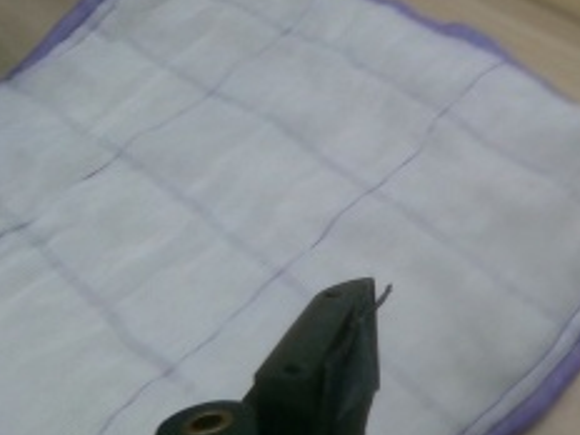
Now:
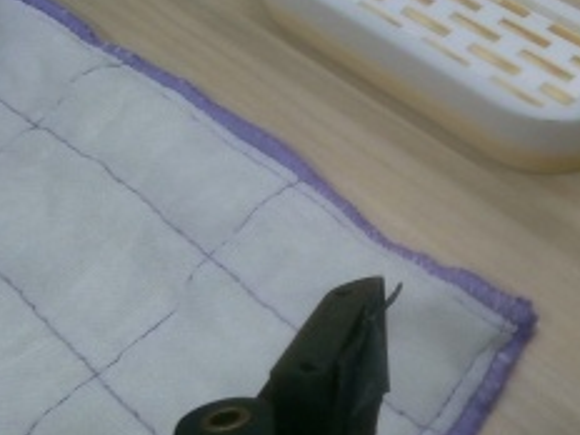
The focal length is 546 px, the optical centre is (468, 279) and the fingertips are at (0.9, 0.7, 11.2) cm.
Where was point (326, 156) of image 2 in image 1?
[517, 51]
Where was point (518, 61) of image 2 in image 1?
out of view
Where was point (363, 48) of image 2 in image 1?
out of view
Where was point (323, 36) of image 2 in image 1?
out of view
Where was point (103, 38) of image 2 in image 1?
out of view
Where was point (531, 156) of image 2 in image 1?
out of view
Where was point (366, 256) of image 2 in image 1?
[565, 111]
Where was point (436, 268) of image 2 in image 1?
out of view
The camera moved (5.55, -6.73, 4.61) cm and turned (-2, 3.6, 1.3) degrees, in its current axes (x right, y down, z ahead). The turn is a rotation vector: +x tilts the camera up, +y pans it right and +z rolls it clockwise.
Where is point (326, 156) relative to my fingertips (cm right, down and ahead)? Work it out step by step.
Same point in image 1: (517, 51)
Lens distortion: small
Corrected for the turn = (517, 51) rotated by (2, -3.6, -1.3) degrees = (478, 28)
Disparity in x = 478 - 326 = 152 px
Pixels from centre = 478 - 468 = 10 px
Depth = (focal length · move right - pixels from centre · move ahead) / disparity = (546 · 5.55 - 10 · 4.61) / 152 = (3030.3 - 46.1) / 152 = 2984.2 / 152 = 19.6 cm
Right of the camera = (x - centre x) · depth / focal length = (326 - 468) · 19.6 / 546 = -5.1 cm
Down from the camera = (y - centre y) · depth / focal length = (156 - 279) · 19.6 / 546 = -4.4 cm
Offset = (right, down, depth) - fingertips = (-5.1, -4.4, 19.6) - (0.9, 0.7, 11.2) = (-6.0, -5.1, 8.4) cm
Would closing now pinch that exact spot? no
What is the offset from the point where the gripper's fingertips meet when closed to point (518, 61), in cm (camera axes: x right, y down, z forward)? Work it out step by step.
Same point in image 1: out of view, so can't triangulate
Depth by eye ≈ 19.1 cm
Right of the camera = (x - centre x) · depth / focal length = (518 - 468) · 19.1 / 546 = 1.7 cm
Down from the camera = (y - centre y) · depth / focal length = (61 - 279) · 19.1 / 546 = -7.6 cm
Offset = (right, down, depth) - fingertips = (1.7, -7.6, 19.1) - (0.9, 0.7, 11.2) = (0.8, -8.3, 7.9) cm
Would closing now pinch that exact spot? no
